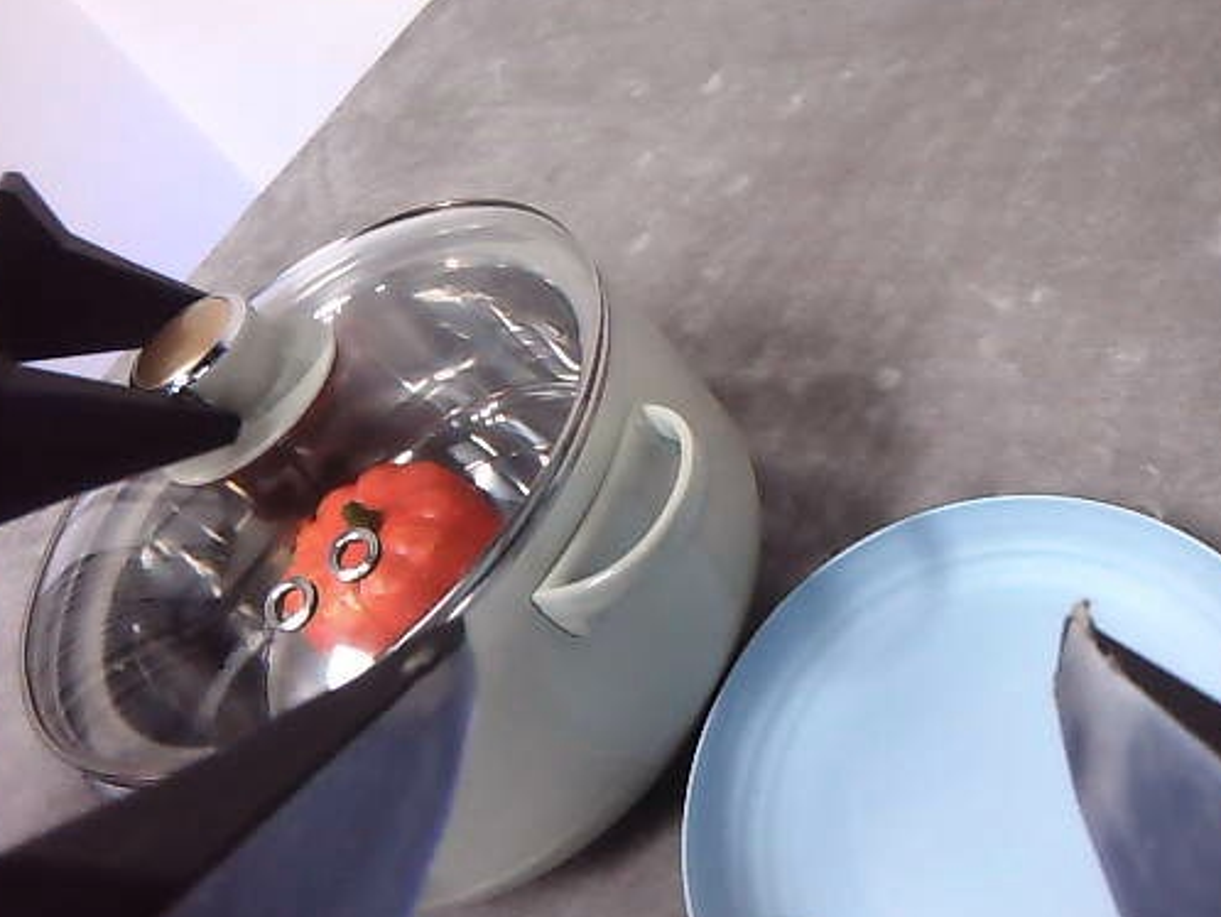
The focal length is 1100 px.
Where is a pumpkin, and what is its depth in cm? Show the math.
Pixel: (393, 538)
Endpoints: (302, 629), (458, 473)
Apparent size = √((458 − 302)² + (629 − 473)²) = 221 px
Real size ≈ 7.8 cm
Depth = focal length × real size ÷ apparent size = 1100 × 7.8 ÷ 221 = 38.8 cm
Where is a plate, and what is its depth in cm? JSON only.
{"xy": [994, 758], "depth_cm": 35.5}
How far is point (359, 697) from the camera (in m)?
0.103
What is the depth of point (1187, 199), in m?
0.461
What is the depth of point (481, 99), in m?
0.834
